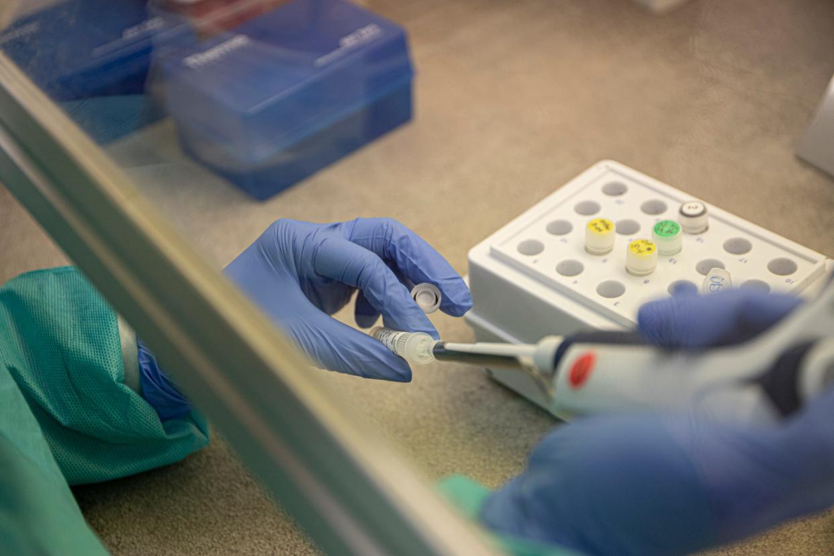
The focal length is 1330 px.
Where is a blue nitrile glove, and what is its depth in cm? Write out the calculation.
Position in the image: (330, 283)
Opposite edges: (226, 268), (468, 308)
Apparent size = √((468 - 226)² + (308 - 268)²) = 245 px
True size ≈ 13.8 cm
Depth = focal length · true size / apparent size = 1330 · 13.8 / 245 = 74.9 cm
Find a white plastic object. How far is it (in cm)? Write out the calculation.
Position in the image: (407, 344)
Opposite edges: (371, 331), (434, 355)
Apparent size = √((434 - 371)² + (355 - 331)²) = 67 px
True size ≈ 3.6 cm
Depth = focal length · true size / apparent size = 1330 · 3.6 / 67 = 71.5 cm
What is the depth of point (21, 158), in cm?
67.9
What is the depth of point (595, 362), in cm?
52.2
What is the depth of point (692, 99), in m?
0.864
